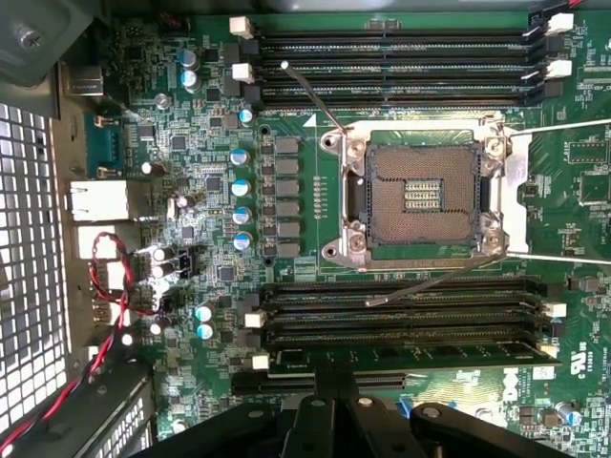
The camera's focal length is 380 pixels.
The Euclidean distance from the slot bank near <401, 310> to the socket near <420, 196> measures 6.0 centimeters.
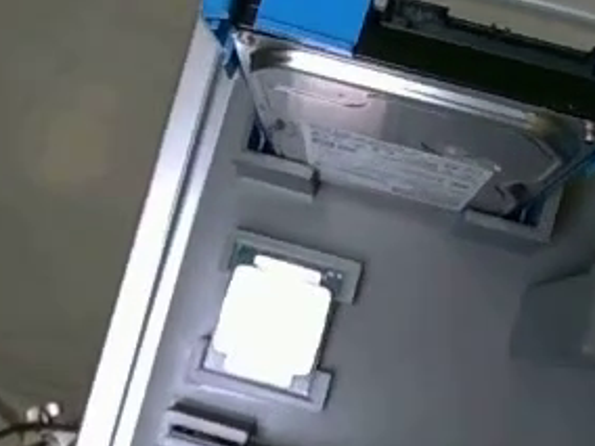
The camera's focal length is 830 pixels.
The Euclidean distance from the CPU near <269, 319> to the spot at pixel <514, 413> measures 11.0 centimeters.
